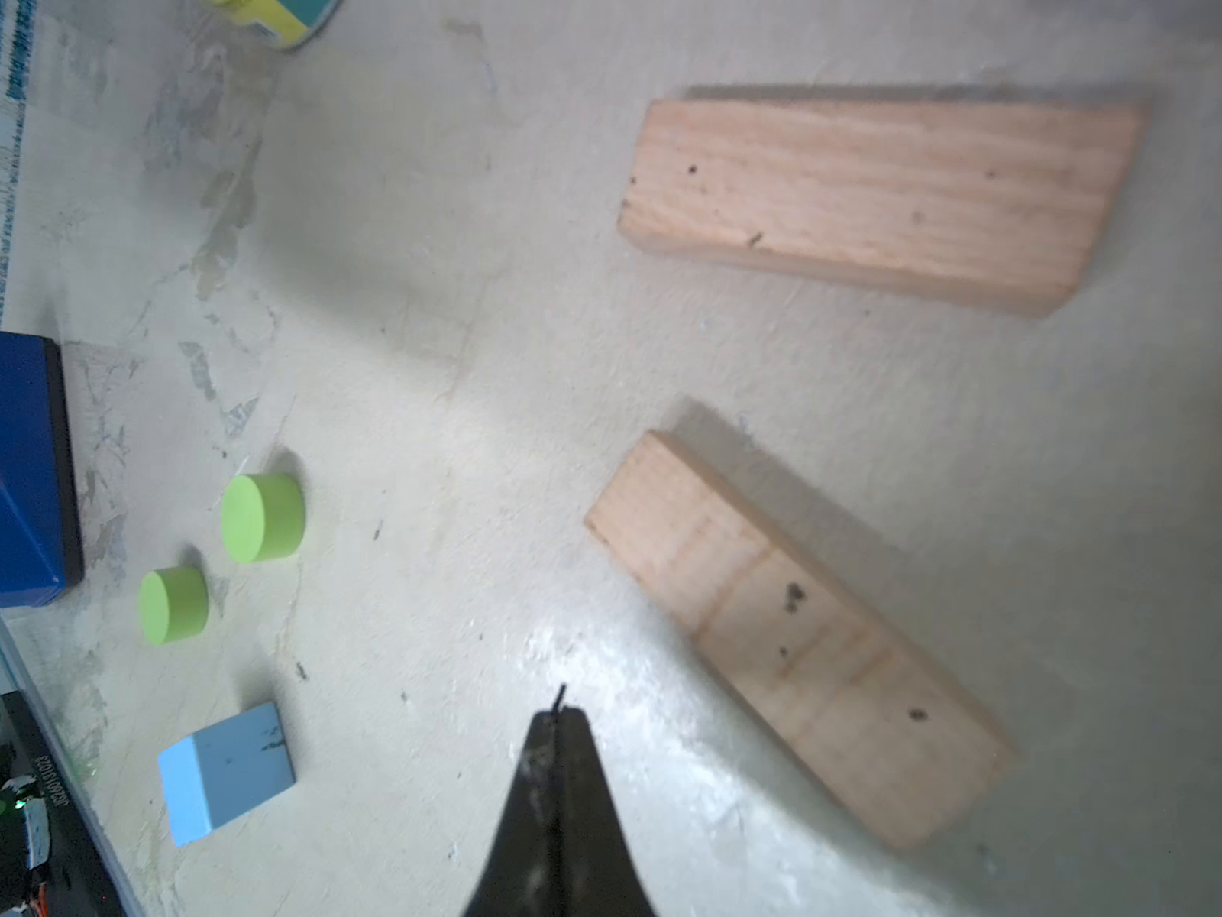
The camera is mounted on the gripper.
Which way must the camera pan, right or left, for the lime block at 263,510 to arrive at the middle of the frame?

left

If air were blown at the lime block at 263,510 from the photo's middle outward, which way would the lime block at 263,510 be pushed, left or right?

left

